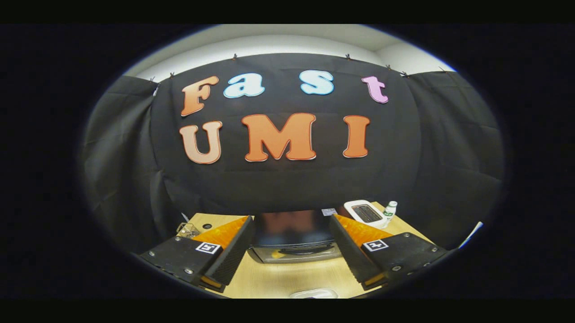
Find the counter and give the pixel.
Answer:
(287, 278)

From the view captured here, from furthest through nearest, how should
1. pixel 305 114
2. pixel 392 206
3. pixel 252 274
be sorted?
1. pixel 305 114
2. pixel 392 206
3. pixel 252 274

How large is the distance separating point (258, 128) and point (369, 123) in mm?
651

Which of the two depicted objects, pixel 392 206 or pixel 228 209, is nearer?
pixel 392 206

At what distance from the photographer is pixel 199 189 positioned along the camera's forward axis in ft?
2.781

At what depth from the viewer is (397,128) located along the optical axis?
30.22 inches

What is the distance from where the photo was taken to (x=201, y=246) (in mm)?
73

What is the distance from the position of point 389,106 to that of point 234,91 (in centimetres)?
97.6

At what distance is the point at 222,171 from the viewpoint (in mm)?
812

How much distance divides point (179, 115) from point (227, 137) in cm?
42.7

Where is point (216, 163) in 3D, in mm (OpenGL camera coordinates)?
(-436, 31, -796)

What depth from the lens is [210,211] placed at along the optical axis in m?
0.907

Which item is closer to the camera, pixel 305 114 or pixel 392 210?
pixel 392 210

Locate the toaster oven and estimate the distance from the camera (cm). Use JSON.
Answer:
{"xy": [294, 240], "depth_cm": 40.9}

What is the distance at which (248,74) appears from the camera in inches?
25.53

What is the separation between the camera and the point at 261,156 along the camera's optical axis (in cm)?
79.3

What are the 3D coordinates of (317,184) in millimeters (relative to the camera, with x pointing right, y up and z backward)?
(161, -112, -856)

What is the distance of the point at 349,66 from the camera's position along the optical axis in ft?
2.128

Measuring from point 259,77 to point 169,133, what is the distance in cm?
72.8
